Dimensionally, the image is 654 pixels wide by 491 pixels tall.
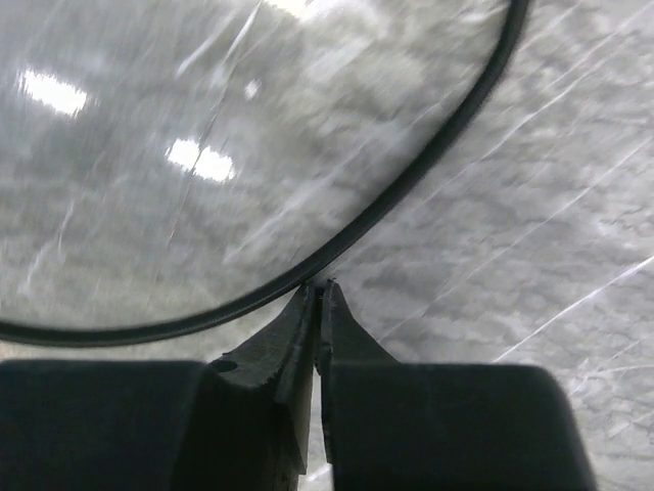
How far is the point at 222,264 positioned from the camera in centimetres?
14.6

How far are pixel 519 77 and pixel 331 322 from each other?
95 millimetres

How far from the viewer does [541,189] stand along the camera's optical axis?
0.138 metres

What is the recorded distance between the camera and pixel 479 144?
131mm

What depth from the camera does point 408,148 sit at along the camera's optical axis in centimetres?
13.1

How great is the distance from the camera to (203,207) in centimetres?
13.7

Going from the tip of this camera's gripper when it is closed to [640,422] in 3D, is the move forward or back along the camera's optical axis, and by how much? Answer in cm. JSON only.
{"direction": "forward", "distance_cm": 3.2}

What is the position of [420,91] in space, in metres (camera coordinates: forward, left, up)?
(0.125, -0.027, 0.047)

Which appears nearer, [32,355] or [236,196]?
[236,196]

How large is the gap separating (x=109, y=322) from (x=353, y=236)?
100 millimetres

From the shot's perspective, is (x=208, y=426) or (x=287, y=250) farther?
(x=287, y=250)

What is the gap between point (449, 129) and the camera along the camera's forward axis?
128 mm

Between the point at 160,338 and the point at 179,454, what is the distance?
14.0 cm

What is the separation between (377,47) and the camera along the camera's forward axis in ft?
0.392

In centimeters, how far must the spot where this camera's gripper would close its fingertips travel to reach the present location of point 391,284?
2.7

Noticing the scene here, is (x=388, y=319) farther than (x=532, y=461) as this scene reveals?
Yes

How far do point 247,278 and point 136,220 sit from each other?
0.142 ft

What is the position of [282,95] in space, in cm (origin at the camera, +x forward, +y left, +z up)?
(12.4, 1.6, 4.6)

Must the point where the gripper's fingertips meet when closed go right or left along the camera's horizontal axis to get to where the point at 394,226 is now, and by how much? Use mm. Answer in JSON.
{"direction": "right", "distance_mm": 26}

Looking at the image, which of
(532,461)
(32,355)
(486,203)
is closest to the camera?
(532,461)

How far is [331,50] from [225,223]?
66 millimetres

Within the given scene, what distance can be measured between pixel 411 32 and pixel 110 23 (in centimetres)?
8.8

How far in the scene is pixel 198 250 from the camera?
0.143 meters

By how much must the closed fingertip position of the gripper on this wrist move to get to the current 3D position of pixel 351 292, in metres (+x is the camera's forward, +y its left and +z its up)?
(0.002, -0.011, 0.000)

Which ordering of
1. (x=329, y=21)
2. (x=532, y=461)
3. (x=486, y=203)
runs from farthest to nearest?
(x=486, y=203)
(x=329, y=21)
(x=532, y=461)

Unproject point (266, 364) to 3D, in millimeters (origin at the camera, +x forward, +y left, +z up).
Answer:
(75, 13, -23)

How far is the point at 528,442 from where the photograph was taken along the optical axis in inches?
1.18
